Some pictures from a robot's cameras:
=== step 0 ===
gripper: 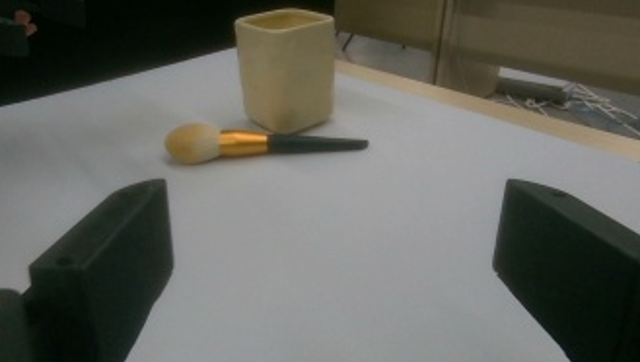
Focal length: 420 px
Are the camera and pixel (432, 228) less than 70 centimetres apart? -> yes
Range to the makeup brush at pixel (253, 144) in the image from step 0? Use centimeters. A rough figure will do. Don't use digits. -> forty centimetres
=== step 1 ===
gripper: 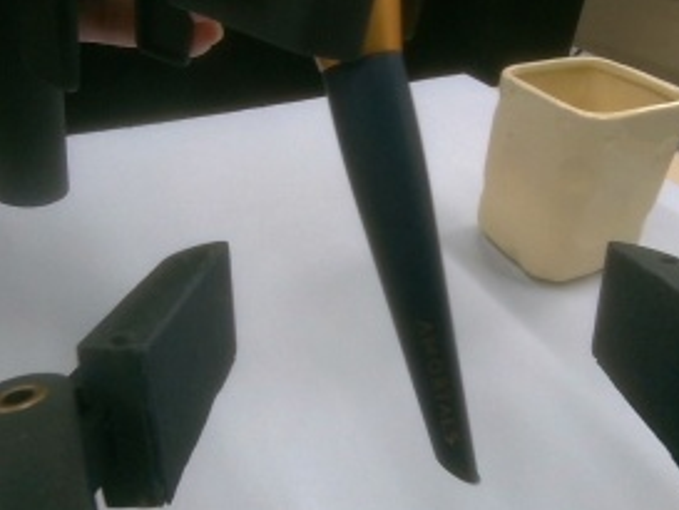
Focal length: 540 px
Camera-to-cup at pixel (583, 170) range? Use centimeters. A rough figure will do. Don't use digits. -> twenty-seven centimetres
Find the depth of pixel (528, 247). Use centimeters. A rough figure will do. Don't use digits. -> thirty-one centimetres
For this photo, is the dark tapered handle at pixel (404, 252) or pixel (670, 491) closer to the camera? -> the dark tapered handle at pixel (404, 252)
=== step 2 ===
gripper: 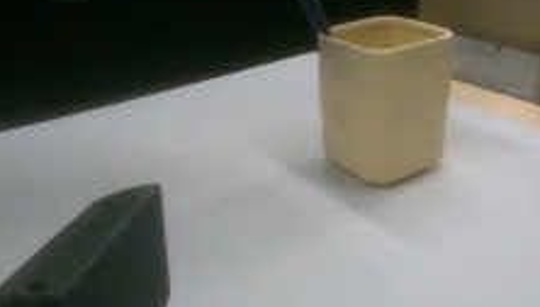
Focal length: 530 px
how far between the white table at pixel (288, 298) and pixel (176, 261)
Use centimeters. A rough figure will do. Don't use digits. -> eight centimetres
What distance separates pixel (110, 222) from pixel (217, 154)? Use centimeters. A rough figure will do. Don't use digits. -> forty centimetres
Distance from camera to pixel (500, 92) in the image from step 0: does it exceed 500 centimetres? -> no
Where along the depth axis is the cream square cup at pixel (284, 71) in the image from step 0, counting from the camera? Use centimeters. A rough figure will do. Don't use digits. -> forty centimetres
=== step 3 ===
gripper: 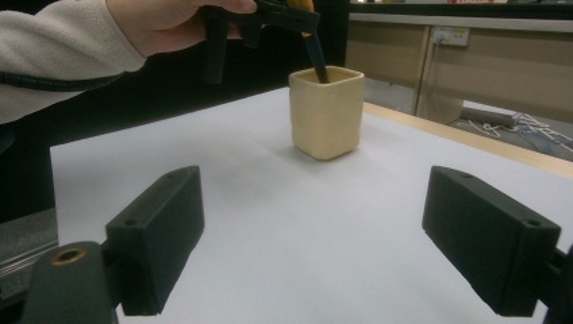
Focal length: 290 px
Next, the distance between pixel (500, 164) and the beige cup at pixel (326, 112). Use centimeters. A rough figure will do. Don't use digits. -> twenty-four centimetres
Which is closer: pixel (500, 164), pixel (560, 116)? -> pixel (500, 164)
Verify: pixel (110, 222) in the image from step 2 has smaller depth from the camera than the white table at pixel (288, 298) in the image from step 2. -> yes
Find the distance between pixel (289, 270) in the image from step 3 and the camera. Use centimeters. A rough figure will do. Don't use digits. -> twenty-five centimetres
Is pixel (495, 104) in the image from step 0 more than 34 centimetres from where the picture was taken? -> yes
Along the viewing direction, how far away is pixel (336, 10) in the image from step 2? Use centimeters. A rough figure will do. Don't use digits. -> one hundred thirty-one centimetres
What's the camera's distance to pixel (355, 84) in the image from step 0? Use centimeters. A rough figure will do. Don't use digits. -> fifty-seven centimetres
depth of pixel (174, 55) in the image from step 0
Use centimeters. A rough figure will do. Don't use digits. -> one hundred fourteen centimetres
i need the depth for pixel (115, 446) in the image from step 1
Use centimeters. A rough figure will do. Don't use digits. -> seven centimetres
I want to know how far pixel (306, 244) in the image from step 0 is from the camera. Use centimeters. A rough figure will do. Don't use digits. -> thirty centimetres
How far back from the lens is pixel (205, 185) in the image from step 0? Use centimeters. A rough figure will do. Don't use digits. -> thirty-six centimetres
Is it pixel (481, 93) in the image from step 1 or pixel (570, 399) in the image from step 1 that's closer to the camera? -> pixel (570, 399) in the image from step 1
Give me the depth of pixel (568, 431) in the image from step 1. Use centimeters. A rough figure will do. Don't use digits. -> twenty-four centimetres
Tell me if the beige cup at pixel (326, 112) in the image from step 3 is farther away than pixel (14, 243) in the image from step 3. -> no
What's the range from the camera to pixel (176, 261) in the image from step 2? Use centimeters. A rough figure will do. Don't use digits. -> thirty-five centimetres
